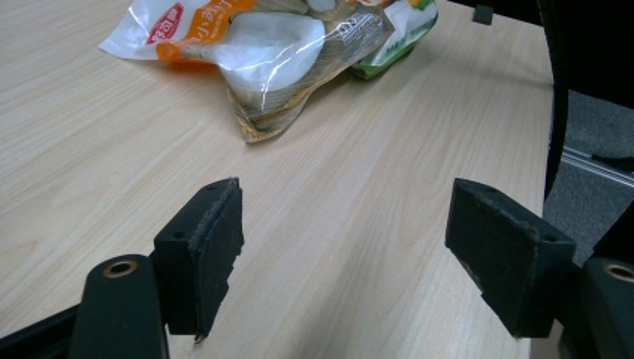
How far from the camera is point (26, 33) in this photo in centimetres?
28.6

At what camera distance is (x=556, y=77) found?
0.926 feet

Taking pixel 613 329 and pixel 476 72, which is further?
pixel 476 72

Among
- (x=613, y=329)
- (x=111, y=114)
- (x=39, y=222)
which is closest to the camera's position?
(x=613, y=329)

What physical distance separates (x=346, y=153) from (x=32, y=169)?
0.194 meters

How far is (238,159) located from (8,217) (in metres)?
0.126

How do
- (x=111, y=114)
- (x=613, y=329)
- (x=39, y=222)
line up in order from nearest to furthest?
(x=613, y=329), (x=39, y=222), (x=111, y=114)

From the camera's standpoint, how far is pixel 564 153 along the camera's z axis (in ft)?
3.568

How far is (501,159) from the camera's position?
8.96 inches

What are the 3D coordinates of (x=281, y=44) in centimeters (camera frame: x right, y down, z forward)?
(-2.5, -9.6, 23.0)

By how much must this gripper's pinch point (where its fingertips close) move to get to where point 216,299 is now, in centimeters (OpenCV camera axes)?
(-3.4, 2.2, -3.4)

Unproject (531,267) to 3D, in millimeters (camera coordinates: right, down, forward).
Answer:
(46, 19, 70)

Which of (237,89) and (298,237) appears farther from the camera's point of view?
(237,89)

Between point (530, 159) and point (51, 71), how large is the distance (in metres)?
0.370

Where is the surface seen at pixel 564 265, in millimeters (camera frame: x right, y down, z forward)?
(53, 18, 69)

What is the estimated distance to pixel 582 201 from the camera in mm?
968

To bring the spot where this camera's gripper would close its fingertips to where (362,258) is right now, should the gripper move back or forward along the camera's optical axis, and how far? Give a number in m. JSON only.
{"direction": "forward", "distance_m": 0.060}

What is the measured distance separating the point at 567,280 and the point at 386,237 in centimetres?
11.4

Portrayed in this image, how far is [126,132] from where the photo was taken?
0.219 metres

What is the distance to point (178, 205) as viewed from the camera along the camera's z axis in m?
0.186

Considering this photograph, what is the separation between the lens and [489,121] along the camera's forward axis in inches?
9.94

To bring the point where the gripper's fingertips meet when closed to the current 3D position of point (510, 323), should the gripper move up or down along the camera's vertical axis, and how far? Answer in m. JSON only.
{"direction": "down", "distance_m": 0.026}

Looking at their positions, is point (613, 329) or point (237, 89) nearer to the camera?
point (613, 329)

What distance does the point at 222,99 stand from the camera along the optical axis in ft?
0.812

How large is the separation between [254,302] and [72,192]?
128 mm

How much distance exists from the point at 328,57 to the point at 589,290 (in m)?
0.202

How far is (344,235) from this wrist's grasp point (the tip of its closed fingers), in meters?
0.072
